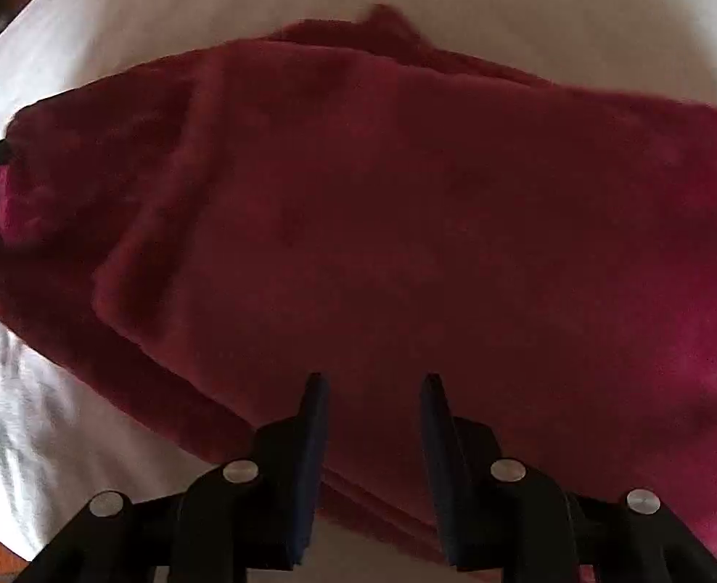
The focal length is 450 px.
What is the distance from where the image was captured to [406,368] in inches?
7.30

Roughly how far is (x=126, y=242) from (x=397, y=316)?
0.513 feet

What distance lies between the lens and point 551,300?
0.563 ft

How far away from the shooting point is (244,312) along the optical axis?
0.691ft

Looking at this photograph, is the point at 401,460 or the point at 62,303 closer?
the point at 401,460

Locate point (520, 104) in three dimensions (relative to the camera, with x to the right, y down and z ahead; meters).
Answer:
(0.074, -0.085, 0.184)

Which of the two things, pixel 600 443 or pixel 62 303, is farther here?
pixel 62 303

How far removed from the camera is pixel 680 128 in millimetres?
155

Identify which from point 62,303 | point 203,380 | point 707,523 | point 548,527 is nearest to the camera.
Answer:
point 548,527

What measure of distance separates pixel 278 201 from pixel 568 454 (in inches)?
6.87

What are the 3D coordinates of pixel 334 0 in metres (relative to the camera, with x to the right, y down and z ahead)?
(-0.021, -0.233, 0.306)

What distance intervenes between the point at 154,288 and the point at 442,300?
0.150 m

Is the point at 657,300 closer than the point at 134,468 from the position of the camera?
Yes

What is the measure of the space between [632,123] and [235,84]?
0.673 feet

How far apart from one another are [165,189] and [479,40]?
231 mm

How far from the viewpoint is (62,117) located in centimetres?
26.4

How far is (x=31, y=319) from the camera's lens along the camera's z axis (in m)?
0.272

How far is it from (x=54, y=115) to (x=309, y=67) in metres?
0.211

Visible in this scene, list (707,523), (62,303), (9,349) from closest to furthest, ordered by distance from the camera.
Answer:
(707,523), (62,303), (9,349)

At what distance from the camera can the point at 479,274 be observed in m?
0.183

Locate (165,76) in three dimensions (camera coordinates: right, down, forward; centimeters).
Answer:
(-12.9, -14.1, 25.3)

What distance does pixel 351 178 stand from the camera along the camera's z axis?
20.6 centimetres

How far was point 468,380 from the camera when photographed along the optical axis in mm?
177
